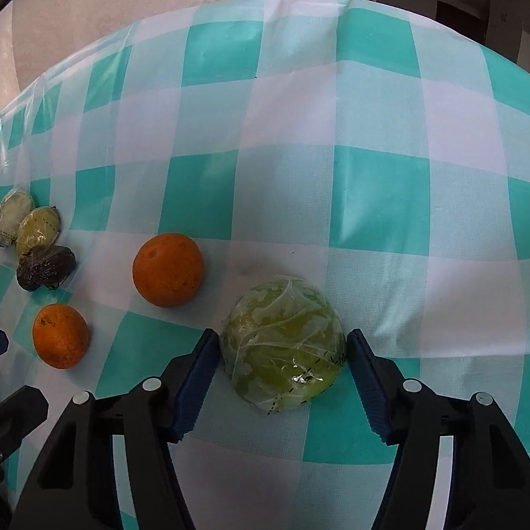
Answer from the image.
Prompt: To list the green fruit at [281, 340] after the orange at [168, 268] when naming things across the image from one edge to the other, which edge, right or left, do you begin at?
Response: left

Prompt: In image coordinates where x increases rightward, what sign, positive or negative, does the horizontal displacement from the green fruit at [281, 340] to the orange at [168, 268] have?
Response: negative

